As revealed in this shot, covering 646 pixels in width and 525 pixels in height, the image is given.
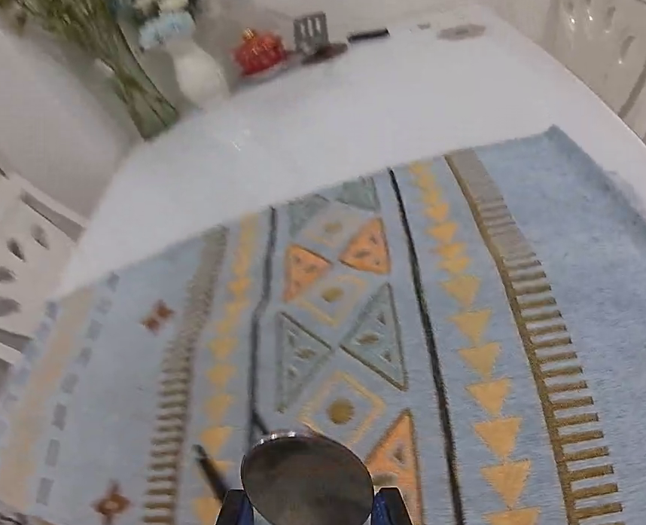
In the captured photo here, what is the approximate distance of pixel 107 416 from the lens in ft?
1.217

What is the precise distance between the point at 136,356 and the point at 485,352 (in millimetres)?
320

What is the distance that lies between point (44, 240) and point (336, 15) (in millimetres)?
725

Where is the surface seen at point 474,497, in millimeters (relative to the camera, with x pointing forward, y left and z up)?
(215, -84, -121)

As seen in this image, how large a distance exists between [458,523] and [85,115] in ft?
3.162

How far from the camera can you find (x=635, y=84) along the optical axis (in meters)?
0.489

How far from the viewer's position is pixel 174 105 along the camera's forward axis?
95.1 centimetres

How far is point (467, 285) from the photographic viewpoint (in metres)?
0.315

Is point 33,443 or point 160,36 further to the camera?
point 160,36

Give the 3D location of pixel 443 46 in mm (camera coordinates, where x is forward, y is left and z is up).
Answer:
(709, -198, 376)

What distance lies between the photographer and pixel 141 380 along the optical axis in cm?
38.3

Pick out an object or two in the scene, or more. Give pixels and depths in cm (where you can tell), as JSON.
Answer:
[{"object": "blue patterned runner", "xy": [565, 380], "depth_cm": 24.1}, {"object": "white table", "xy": [339, 101], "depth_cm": 66.8}, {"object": "white vase", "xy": [195, 70], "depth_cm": 84.2}, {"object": "metal spoon", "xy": [306, 481]}]

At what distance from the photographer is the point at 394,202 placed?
433 mm

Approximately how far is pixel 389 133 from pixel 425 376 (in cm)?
34.4

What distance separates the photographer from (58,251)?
78.8 cm

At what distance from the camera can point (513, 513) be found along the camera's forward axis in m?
0.201

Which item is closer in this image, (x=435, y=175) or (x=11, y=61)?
(x=435, y=175)

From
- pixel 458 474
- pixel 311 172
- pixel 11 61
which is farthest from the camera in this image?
pixel 11 61
